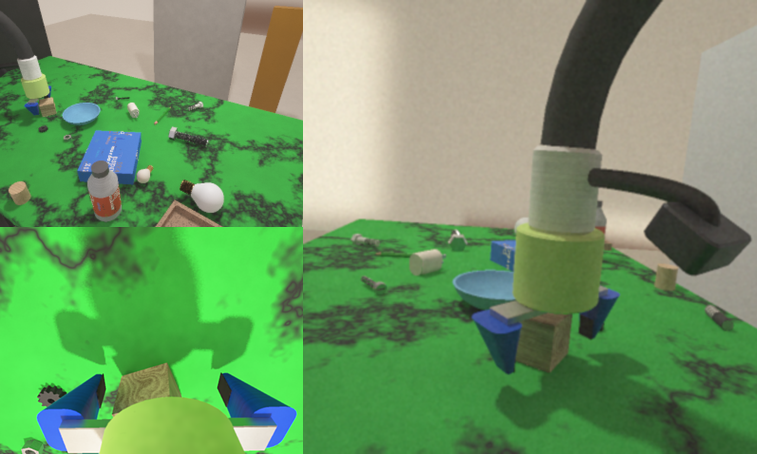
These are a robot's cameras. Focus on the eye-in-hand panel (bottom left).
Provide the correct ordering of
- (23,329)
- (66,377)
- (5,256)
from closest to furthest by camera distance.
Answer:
(5,256) → (23,329) → (66,377)

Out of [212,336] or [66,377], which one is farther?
[66,377]

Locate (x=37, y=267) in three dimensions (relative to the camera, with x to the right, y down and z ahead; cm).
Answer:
(-7.4, -4.7, 11.7)

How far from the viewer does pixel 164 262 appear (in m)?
0.113

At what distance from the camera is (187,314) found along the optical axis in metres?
0.130

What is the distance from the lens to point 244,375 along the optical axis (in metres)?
0.156

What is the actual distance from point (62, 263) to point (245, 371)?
16.3cm

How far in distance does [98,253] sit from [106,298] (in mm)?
29

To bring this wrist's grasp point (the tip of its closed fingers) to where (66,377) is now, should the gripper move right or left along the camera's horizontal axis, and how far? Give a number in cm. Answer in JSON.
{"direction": "left", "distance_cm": 8.6}

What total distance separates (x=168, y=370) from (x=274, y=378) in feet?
0.314

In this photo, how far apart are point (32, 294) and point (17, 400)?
12.0cm

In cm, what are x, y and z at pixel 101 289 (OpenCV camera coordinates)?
(-3.4, -3.5, 12.3)

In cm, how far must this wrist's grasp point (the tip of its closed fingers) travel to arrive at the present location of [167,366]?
1.4

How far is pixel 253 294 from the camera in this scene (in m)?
0.121

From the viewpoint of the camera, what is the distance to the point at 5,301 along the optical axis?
0.424 ft

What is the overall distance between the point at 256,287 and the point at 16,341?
18.5 centimetres

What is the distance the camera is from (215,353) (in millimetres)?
146

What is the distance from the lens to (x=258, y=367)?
152 mm

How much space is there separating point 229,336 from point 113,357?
9.4 cm

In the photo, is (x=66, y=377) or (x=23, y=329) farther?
(x=66, y=377)

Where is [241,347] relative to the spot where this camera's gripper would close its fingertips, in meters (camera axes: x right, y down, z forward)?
(0.063, -0.026, 0.002)

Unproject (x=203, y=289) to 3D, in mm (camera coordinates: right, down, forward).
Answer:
(35, -34, 121)

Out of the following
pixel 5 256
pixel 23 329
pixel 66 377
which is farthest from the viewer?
pixel 66 377

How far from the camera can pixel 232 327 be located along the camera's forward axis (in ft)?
0.440

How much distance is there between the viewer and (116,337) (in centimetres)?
14.1
